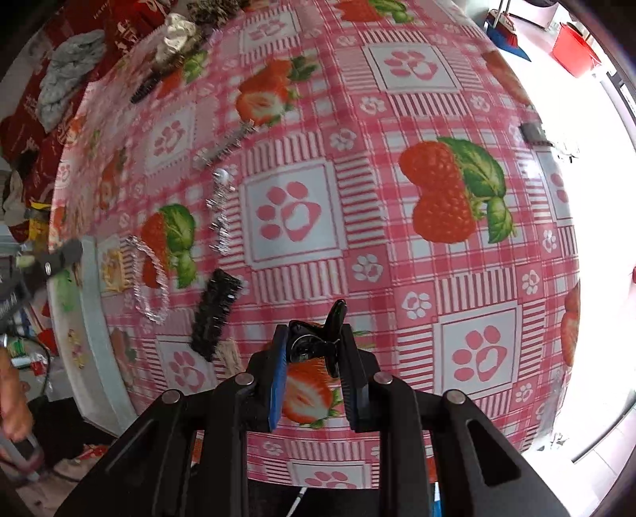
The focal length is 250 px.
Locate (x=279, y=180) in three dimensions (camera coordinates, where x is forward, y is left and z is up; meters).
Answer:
(0.175, 0.024, 0.068)

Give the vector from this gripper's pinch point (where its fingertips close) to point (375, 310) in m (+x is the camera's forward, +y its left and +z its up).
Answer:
(0.030, -0.042, 0.010)

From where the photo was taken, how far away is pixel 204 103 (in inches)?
7.77

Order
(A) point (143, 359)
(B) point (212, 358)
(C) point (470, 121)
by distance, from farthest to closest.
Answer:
(A) point (143, 359), (B) point (212, 358), (C) point (470, 121)

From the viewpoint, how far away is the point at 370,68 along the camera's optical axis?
0.507 ft

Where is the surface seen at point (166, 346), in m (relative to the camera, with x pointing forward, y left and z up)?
(0.208, 0.147, -0.076)

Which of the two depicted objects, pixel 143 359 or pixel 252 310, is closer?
pixel 252 310

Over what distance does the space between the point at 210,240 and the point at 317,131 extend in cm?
12.3

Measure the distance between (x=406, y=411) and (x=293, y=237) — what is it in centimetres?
13.8

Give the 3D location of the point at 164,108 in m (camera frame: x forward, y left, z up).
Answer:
(0.215, 0.184, 0.203)

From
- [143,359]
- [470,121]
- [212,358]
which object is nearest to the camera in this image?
[470,121]

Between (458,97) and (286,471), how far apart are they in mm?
371

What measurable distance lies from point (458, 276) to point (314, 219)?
10.8 centimetres

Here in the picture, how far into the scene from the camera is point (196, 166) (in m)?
0.20

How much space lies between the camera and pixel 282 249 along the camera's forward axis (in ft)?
0.57

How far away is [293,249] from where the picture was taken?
17.2 centimetres

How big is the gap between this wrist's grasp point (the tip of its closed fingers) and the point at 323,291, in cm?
4.5

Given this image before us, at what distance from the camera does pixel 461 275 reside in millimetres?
145

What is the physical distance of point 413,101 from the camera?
0.15 meters

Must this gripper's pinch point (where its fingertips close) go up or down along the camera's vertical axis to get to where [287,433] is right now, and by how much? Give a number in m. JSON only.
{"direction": "down", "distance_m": 0.102}

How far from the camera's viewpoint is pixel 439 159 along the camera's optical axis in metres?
0.15

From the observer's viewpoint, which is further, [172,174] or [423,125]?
[172,174]

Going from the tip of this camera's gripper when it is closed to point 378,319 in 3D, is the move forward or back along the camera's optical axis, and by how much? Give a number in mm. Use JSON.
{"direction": "forward", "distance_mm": 29}

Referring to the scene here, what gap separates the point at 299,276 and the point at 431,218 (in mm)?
101

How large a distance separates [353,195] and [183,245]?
15.2 centimetres

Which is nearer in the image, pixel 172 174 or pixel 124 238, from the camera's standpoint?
pixel 172 174

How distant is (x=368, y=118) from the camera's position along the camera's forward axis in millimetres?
157
